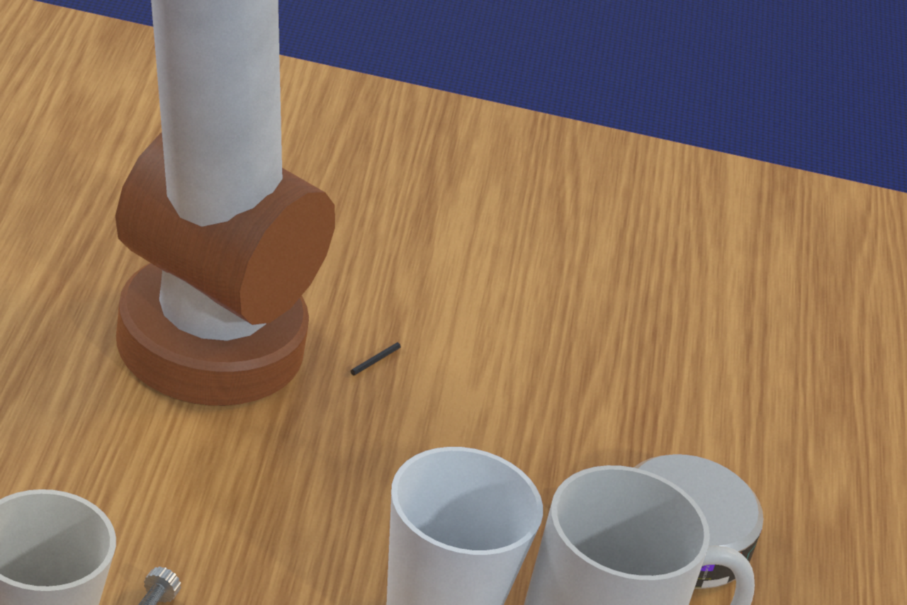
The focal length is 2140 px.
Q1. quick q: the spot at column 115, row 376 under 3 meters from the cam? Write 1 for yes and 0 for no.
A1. 1

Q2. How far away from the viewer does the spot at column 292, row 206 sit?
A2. 1.24 meters

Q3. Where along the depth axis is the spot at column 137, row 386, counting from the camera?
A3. 1.30 meters

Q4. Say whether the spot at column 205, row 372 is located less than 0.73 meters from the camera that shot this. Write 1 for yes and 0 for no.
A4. 0

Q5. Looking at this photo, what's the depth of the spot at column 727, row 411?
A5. 1.38 meters

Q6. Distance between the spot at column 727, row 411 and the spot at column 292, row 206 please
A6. 0.33 meters

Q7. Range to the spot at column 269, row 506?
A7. 1.24 meters

